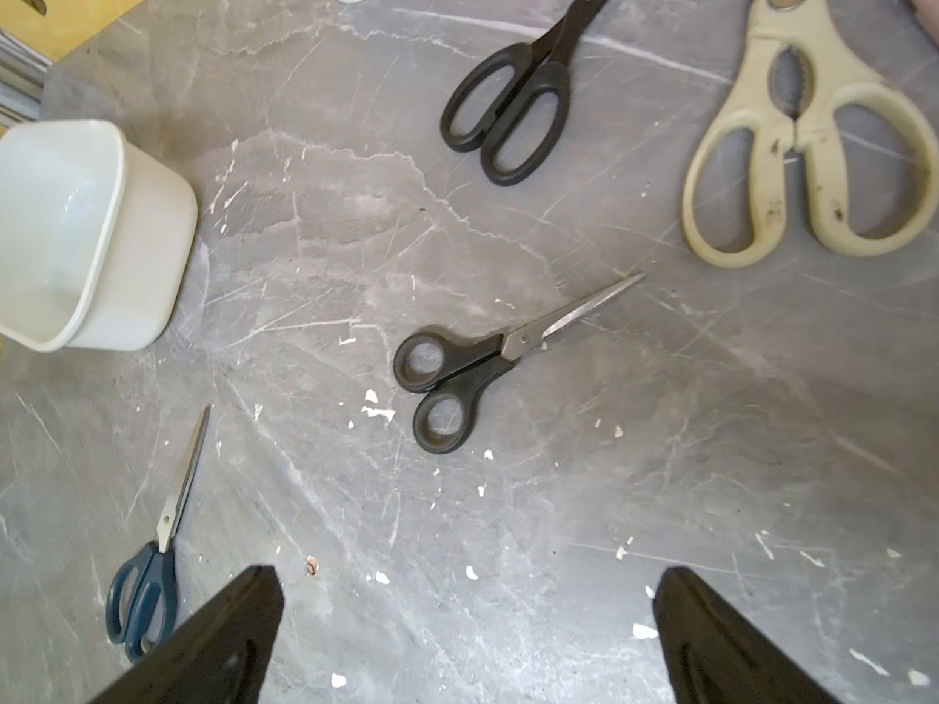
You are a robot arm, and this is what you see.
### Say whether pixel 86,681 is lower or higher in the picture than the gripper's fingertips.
lower

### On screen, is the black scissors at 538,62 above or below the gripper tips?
above

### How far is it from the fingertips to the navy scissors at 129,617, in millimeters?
329 millimeters

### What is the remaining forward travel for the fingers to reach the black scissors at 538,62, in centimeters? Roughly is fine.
21 centimeters

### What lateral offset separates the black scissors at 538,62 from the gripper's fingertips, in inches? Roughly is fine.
right 2 inches

